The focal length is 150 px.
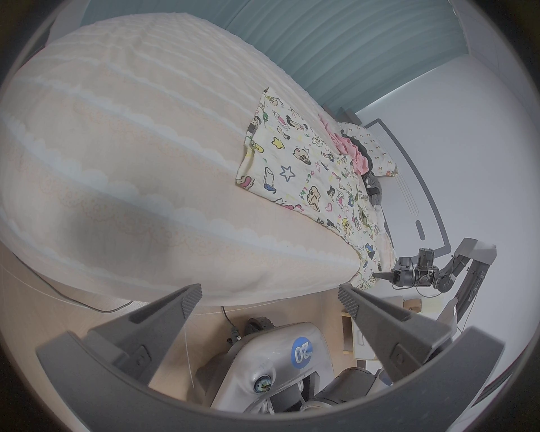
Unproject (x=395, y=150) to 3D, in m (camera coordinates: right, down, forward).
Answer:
(1.189, -0.620, 1.033)

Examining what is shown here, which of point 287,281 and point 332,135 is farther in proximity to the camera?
point 332,135

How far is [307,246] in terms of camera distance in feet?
0.702

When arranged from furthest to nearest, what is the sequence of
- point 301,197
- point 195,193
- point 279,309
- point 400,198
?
point 400,198 → point 279,309 → point 301,197 → point 195,193

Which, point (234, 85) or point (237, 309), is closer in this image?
point (234, 85)

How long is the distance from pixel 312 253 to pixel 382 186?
130.0 cm

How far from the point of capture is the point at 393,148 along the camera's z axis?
3.443 feet

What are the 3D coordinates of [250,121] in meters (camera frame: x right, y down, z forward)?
(-0.033, -0.166, 0.229)

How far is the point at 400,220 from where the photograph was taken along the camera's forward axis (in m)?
0.890

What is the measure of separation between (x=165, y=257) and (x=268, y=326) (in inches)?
20.37

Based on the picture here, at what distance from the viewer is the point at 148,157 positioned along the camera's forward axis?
0.333 ft

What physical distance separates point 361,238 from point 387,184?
1038 millimetres

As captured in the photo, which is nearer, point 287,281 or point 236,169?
point 236,169

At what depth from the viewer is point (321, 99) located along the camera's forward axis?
1411mm

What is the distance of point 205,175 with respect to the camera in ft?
0.451

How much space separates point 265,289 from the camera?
0.176 m

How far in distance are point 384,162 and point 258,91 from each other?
1.235m

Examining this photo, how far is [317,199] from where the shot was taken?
27.7cm

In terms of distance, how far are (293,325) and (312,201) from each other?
392mm

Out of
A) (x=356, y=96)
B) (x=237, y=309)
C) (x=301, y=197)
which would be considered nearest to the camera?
(x=301, y=197)

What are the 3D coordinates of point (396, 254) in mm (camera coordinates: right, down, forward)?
(935, 283, 850)

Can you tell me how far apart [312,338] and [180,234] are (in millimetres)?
500

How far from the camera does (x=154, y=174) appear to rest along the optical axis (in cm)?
10.3
